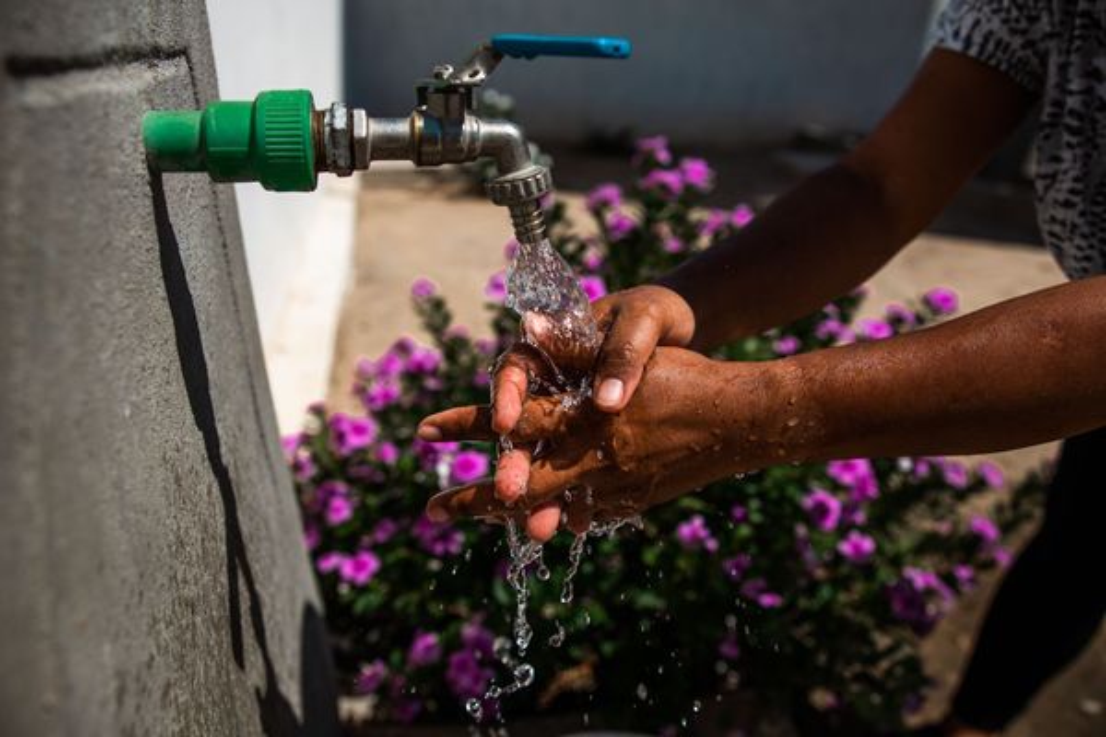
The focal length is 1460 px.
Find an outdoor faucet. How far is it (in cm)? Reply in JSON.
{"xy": [360, 140], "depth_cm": 73.4}
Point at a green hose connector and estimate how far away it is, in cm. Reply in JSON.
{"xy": [238, 140], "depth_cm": 70.6}
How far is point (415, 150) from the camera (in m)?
0.753
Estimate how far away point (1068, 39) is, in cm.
96.3
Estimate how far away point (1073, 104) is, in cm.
96.9
